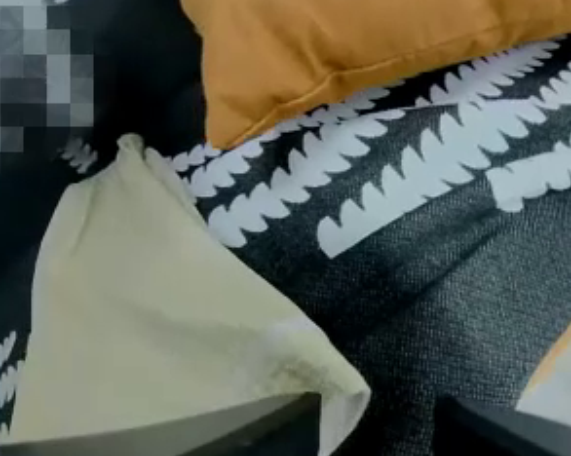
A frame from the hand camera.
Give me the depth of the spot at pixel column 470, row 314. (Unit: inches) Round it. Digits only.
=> 5
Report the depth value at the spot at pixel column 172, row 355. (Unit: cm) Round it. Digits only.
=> 16
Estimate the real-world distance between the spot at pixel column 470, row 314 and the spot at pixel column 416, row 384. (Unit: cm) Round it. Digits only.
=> 5
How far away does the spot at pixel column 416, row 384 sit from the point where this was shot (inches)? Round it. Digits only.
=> 5
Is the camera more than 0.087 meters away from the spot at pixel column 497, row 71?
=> yes
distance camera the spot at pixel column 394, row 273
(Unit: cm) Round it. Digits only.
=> 15
